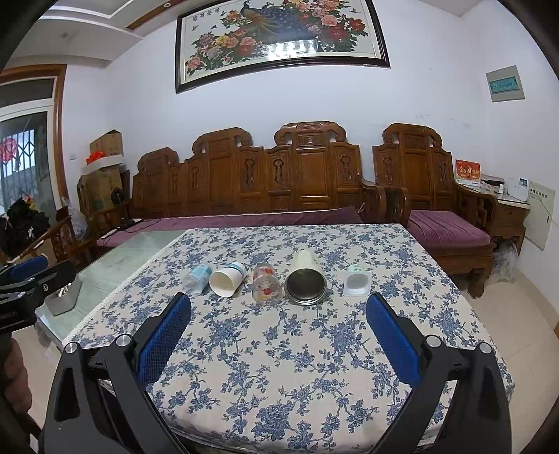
From where the picture was taken, the spot at (215, 216) is about 159cm away.
The distance from the camera to the spot at (411, 139) is 126cm.
The spot at (263, 276) appears at a camera distance of 47cm.
Relative to the camera, the spot at (310, 117) sits at a depth of 140cm.
The camera is separated from the spot at (329, 58) by 119cm.
The spot at (426, 95) sits 112cm from the camera.
